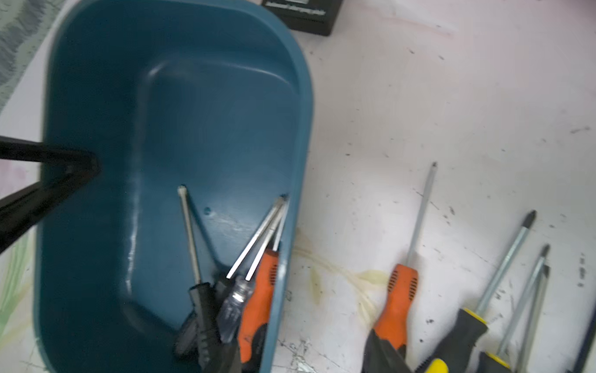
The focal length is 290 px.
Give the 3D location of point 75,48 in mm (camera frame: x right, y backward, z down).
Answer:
(-140, -187, -81)

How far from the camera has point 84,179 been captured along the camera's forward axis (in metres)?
0.194

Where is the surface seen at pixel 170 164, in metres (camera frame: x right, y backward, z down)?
(-0.102, -0.236, -0.016)

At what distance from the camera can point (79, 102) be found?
0.198 m

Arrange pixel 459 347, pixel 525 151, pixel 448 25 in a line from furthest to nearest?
pixel 448 25
pixel 525 151
pixel 459 347

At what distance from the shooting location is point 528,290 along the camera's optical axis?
0.186 metres

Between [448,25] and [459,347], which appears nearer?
[459,347]

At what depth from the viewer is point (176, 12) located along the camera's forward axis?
6.83 inches

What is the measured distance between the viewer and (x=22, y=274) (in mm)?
323

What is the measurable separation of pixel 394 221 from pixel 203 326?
0.156 m

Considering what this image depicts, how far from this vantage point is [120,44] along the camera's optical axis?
0.672 ft

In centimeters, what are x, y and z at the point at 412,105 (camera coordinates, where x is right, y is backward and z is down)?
(9.0, -23.0, -5.9)

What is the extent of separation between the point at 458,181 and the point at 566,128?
0.075m

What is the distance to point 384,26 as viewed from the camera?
0.249 meters

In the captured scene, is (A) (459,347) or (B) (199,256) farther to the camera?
(B) (199,256)

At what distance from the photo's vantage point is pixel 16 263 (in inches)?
12.93

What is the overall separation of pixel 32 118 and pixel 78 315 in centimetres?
28.0

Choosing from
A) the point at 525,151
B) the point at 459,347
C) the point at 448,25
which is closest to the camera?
the point at 459,347

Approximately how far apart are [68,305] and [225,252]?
0.369ft

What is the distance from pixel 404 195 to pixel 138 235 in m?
0.216

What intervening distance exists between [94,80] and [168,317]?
0.571ft

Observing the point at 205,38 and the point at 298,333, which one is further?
the point at 298,333

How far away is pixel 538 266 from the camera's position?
0.187 m
